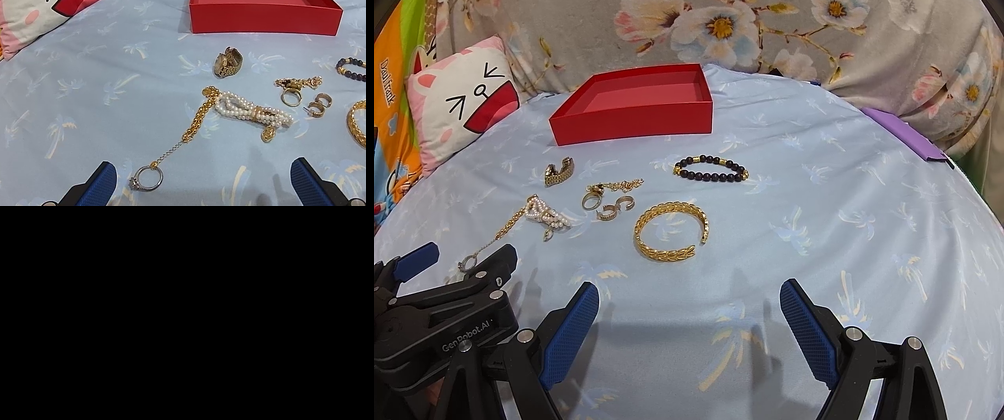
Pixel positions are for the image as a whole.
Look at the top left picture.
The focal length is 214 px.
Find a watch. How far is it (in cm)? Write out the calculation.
Position in the image: (228, 66)
Endpoints: (219, 53), (235, 74)
Size in the image = sqrt((235 - 219)**2 + (74 - 53)**2) = 26 px
Actual size ~ 2.8 cm
Depth = focal length * actual size / size in the image = 214 * 2.8 / 26 = 23.0 cm
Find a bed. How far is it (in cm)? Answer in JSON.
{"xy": [69, 88], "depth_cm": 23.3}
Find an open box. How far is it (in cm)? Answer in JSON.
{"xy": [266, 20], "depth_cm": 28.9}
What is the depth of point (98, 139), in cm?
17.4
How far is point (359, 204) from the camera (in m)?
0.061
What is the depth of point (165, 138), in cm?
17.2
